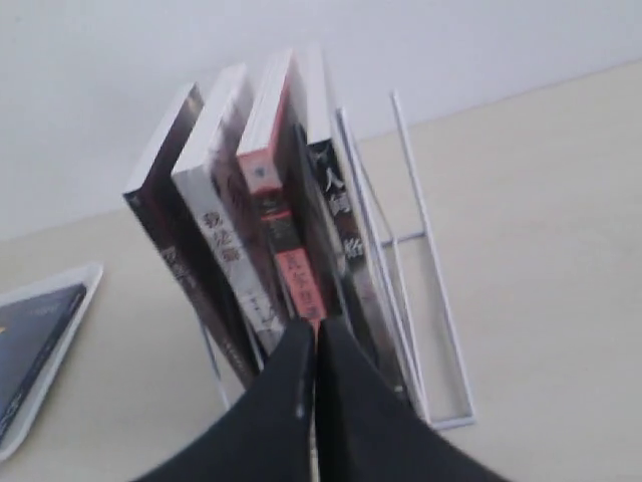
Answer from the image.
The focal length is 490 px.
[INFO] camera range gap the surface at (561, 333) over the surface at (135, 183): 8.6 cm.
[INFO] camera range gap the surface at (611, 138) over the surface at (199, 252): 19.2 cm.
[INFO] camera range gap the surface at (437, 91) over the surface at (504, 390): 28.7 cm.
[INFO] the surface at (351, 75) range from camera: 61.0 cm.
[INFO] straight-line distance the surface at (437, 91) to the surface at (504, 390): 39.5 cm.
